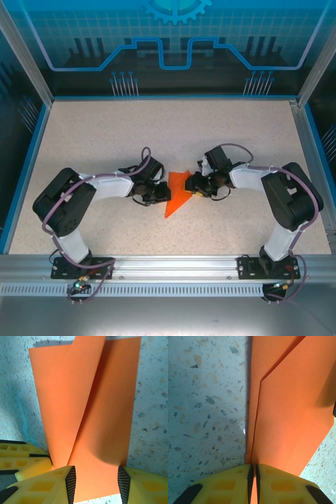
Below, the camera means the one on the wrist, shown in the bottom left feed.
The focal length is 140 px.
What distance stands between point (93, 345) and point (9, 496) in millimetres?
82

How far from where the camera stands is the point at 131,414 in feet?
0.240

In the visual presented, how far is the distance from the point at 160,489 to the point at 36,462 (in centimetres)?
11.6

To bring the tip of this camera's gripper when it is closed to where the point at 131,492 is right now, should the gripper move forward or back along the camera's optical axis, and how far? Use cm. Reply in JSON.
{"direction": "back", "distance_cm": 2.8}

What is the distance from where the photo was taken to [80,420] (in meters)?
0.101

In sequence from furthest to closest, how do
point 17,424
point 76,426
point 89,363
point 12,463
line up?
point 17,424, point 12,463, point 76,426, point 89,363

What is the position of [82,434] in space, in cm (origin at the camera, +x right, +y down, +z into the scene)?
(-0.1, 1.1, 10.5)

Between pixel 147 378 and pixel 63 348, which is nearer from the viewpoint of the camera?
pixel 147 378

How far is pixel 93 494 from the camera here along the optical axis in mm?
119

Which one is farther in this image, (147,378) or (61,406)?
(61,406)

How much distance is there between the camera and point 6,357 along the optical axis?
0.544ft

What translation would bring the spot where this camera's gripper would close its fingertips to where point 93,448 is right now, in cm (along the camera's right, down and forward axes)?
(-0.3, -1.5, 1.0)

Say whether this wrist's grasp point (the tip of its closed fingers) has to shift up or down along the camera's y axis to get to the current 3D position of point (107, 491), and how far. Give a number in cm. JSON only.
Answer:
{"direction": "down", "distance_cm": 2.1}

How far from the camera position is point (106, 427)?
0.088m

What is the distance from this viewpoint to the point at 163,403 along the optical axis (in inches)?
2.37

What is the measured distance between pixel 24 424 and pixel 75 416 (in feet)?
0.361

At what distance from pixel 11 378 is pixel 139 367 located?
0.160 meters

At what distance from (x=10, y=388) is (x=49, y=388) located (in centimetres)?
9.7

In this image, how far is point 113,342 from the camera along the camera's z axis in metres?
0.069

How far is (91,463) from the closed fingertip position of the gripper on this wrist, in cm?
1.7

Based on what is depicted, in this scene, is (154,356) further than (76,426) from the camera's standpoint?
No

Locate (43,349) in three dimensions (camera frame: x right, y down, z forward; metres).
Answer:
(-0.031, -0.054, 0.107)

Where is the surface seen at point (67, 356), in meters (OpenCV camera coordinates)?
(-0.010, -0.041, 0.091)

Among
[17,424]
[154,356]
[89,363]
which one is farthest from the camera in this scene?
[17,424]

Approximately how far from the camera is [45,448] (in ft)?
0.537

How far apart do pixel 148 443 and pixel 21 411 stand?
16.0 centimetres

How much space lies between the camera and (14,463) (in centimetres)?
13.4
